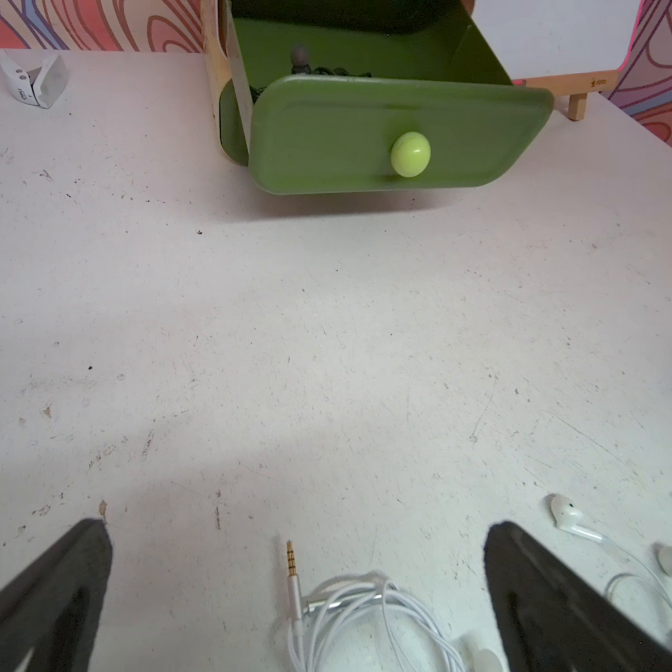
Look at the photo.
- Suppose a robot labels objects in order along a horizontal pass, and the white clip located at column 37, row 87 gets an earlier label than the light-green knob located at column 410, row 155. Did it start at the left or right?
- left
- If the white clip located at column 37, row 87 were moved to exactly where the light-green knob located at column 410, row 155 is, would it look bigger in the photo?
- yes
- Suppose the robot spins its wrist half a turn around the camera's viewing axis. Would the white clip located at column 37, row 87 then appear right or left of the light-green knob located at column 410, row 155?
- right
